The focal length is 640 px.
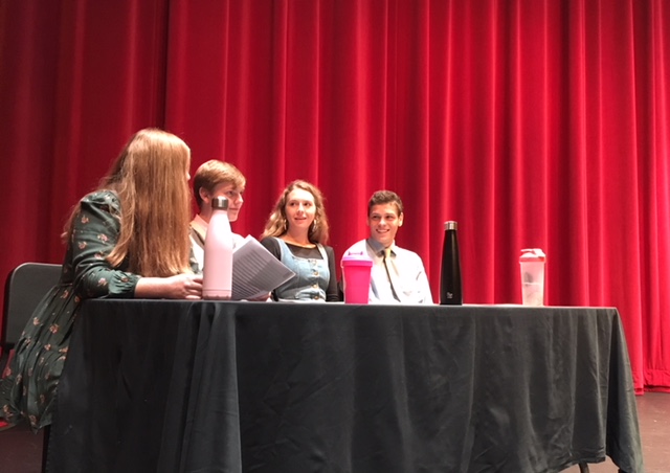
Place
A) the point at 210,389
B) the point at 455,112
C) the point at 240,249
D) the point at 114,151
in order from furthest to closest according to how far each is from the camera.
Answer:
the point at 455,112 > the point at 114,151 > the point at 240,249 > the point at 210,389

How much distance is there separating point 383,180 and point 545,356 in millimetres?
2594

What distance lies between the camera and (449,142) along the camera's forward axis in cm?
420

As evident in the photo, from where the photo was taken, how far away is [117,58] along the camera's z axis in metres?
3.40

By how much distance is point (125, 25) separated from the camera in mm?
3406

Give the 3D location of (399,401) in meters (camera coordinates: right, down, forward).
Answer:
(0.12, 0.30, 1.17)

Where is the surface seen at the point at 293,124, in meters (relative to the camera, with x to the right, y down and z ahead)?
(-0.25, -0.67, 3.82)

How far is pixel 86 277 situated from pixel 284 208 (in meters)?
1.53

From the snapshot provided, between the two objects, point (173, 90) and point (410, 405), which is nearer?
point (410, 405)

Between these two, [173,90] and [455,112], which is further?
[455,112]

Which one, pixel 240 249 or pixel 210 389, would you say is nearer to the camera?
pixel 210 389

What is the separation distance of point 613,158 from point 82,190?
3.46 meters

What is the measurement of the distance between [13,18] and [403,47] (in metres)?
2.29

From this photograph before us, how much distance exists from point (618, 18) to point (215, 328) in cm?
443

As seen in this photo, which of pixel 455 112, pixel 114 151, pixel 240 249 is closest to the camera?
pixel 240 249

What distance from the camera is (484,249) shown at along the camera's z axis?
4.15 meters

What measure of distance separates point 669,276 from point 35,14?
13.9 ft

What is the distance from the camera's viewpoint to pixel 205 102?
354 centimetres

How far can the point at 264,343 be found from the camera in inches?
43.6

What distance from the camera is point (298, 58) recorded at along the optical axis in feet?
12.7

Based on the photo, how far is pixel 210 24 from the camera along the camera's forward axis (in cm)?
357

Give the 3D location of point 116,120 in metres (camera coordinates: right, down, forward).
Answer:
(-1.15, -0.61, 3.38)

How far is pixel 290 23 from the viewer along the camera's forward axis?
152 inches
